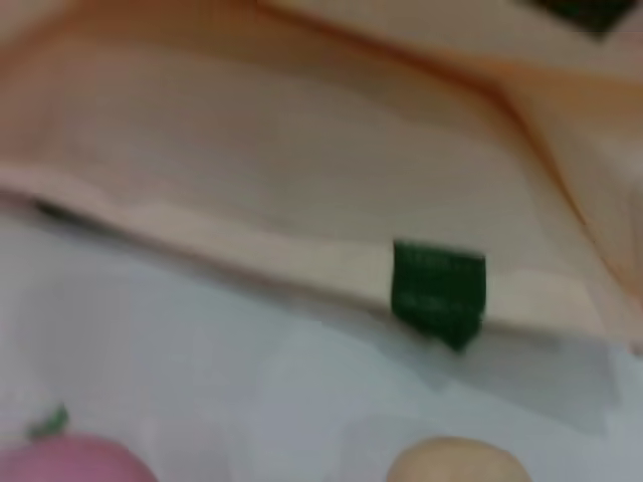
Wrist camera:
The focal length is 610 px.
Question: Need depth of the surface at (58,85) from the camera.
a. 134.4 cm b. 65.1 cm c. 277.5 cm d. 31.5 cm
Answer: d

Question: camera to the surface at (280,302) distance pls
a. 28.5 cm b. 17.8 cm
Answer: a

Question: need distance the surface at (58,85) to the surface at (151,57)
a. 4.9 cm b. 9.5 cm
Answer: a

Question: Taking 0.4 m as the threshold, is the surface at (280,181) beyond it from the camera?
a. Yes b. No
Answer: b

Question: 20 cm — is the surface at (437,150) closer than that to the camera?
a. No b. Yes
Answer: a

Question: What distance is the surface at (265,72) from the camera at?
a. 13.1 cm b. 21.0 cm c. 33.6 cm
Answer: c

